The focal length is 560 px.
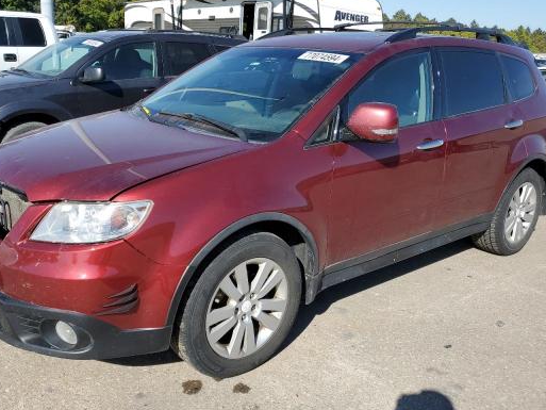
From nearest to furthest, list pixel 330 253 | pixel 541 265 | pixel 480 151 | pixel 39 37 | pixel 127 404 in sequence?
pixel 127 404 < pixel 330 253 < pixel 480 151 < pixel 541 265 < pixel 39 37

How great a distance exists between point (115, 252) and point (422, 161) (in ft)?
6.77

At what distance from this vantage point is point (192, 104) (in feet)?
11.6

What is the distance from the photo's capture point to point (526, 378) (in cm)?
304

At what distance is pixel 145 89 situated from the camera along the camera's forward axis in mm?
6660

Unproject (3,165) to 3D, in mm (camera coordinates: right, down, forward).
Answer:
(-1367, -200, 2792)

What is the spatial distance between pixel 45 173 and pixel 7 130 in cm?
374

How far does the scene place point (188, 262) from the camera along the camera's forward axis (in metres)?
2.47

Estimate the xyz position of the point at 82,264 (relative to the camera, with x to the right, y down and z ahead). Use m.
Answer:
(-0.79, 0.25, 2.30)

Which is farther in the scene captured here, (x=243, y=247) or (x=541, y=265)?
(x=541, y=265)

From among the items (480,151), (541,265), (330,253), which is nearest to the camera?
(330,253)

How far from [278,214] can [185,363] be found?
0.95m

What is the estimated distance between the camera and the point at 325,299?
3.81 meters

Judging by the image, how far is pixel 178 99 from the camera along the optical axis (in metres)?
3.68

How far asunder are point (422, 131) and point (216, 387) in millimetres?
1999

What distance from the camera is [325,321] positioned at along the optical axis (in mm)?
3511

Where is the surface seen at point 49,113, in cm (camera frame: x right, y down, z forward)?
(-243, -100, 599)

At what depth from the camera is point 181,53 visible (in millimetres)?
7016

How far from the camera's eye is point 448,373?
9.97 ft

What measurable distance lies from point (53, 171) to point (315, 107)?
4.62ft

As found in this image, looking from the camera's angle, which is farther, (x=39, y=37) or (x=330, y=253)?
(x=39, y=37)

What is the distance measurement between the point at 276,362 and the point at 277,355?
0.07 meters
